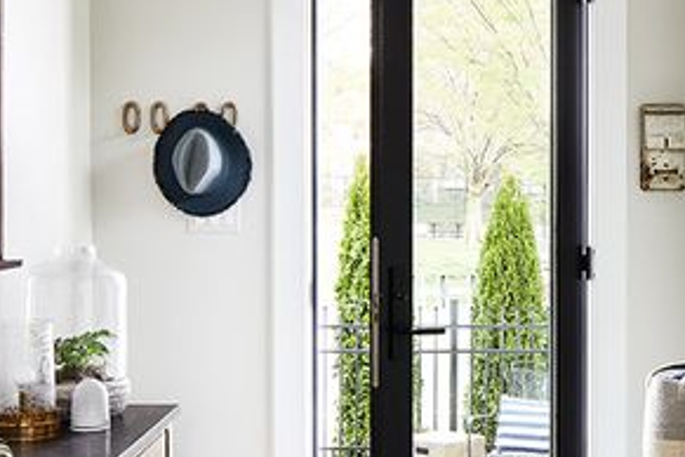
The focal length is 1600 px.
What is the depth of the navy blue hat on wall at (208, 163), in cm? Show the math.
Edge pixels: (202, 106), (202, 220)
Real span ≈ 34.8 cm
Apparent span = 220 − 106 = 114 px
Depth = focal length × real span ÷ apparent span = 1600 × 34.8 ÷ 114 = 488.4 cm
